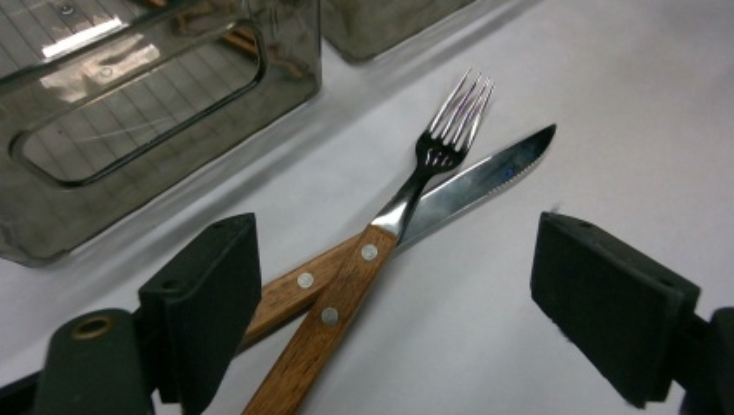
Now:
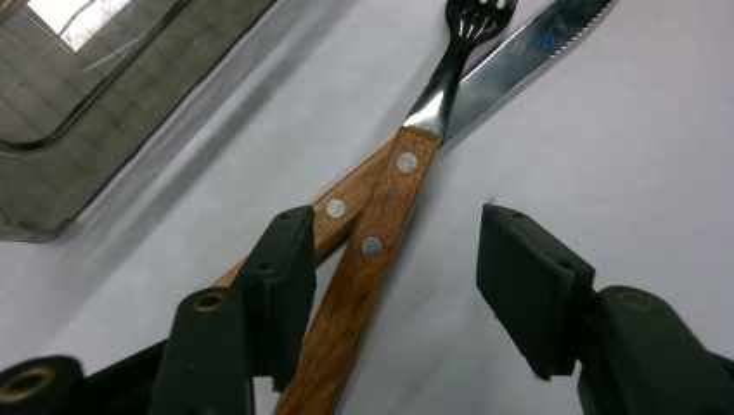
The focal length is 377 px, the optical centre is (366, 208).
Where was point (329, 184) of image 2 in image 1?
[303, 259]
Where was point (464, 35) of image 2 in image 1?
[429, 165]
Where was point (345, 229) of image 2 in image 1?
[310, 298]
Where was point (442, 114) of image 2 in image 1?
[402, 220]
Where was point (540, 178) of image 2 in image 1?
[473, 284]
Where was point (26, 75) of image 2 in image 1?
[67, 126]
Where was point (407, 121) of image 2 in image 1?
[374, 221]
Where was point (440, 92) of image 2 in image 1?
[403, 203]
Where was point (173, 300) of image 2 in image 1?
hidden
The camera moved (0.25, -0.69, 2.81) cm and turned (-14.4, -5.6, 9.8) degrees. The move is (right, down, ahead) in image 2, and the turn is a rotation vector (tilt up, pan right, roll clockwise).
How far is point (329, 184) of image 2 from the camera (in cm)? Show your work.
Same point in image 1: (303, 259)
Lens distortion: small
With the camera's turn undone = (303, 259) rotated by (14.4, 5.6, -9.8) degrees = (342, 171)
Disparity in x = 342 - 329 = 13 px
Pixels from centre = 342 - 366 = -24 px
Depth = (focal length * move right - pixels from centre * move ahead) / disparity = (377 * 0.25 - (-24) * 2.81) / 13 = (94.25 - (-67.44)) / 13 = 161.69 / 13 = 12.4 cm
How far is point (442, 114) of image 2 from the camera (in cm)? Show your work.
Same point in image 1: (402, 220)
Lens distortion: small
With the camera's turn undone = (402, 220) rotated by (14.4, 5.6, -9.8) degrees = (434, 114)
Disparity in x = 434 - 442 = -8 px, too small to triangulate
Depth by eye ~ 11.9 cm
